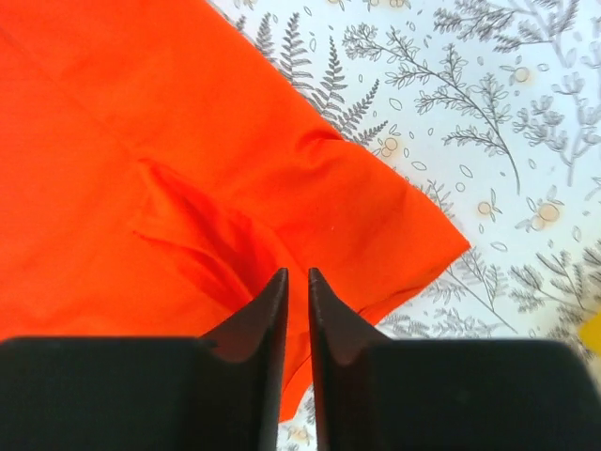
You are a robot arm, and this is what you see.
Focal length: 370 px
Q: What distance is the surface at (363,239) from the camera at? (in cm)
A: Its depth is about 24.2 centimeters.
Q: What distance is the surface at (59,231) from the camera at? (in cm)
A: Its depth is about 28.9 centimeters.
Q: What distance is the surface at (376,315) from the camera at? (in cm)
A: Its depth is about 26.4 centimeters.
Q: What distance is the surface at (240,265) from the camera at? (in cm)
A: Its depth is about 26.1 centimeters.
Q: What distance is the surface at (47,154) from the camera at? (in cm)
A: Its depth is about 28.2 centimeters.
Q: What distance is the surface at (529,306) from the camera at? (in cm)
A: Its depth is about 26.0 centimeters.
